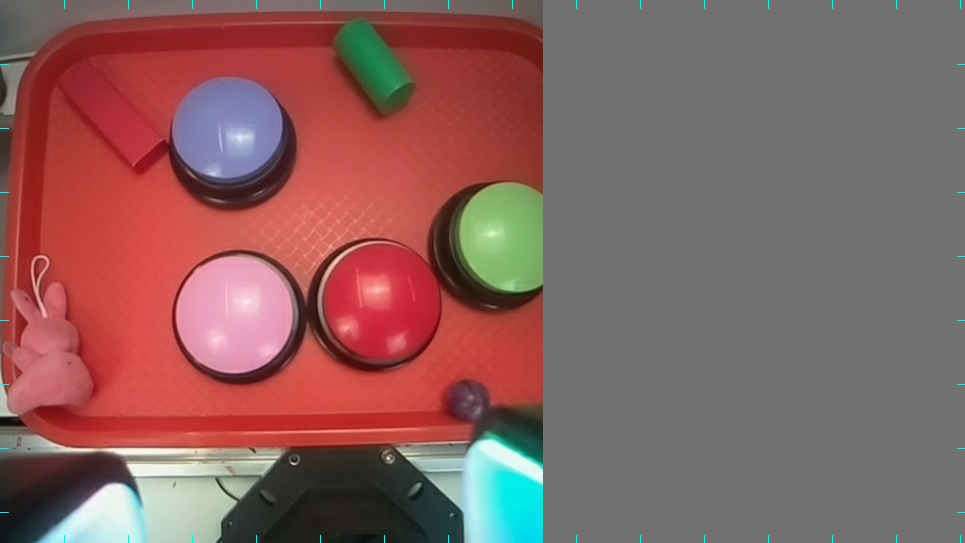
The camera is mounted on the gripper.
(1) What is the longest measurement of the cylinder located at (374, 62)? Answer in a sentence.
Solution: The object referred to as the cylinder located at (374, 62) is roughly 69 millimeters long.
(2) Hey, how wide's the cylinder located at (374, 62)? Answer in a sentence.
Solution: Measured across, the cylinder located at (374, 62) comes to 31 millimeters.
